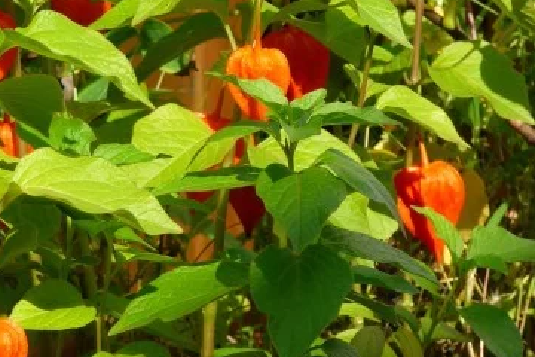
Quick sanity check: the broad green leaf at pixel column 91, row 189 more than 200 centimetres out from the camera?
no
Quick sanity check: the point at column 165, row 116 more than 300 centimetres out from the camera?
no
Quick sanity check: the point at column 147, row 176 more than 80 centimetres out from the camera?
yes
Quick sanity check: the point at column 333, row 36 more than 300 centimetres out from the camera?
no
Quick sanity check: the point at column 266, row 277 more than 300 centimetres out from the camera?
no
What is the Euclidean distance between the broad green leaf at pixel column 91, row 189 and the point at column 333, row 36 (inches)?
about 12.8 inches
